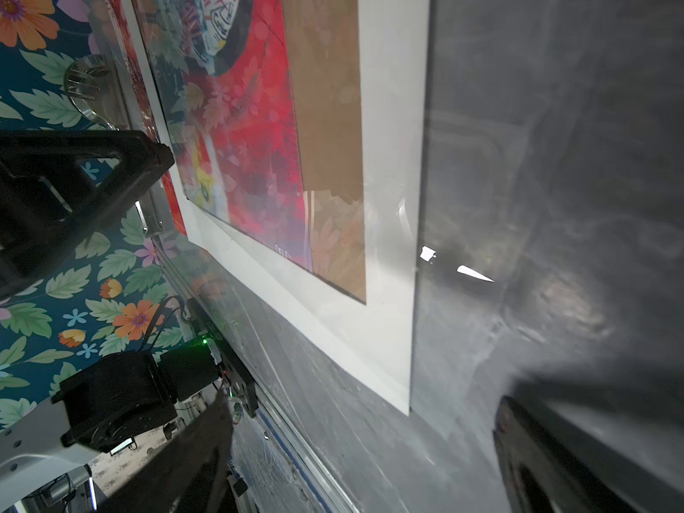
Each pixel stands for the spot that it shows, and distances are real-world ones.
### What is the Euclidean distance between point (570, 163) and point (40, 175)? Tell me briefly.
22.9 centimeters or so.

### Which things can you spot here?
Gripper fingers, a colorful print with a white border, brown paper, a grey surface, floral wallpaper, robot arm parts

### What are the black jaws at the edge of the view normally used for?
They are normally used for gripping and picking things up.

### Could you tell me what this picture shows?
A robot gripper's view of a grey work surface holding a colorful print with a white border and a brown strip, with a robot arm and a flowery backdrop on the left.

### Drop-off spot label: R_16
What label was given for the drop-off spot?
The drop-off spot's label is R_16.

### What is the depth value of the point located at (390, 222)? Tell me briefly.
I'd estimate 10.6 centimeters.

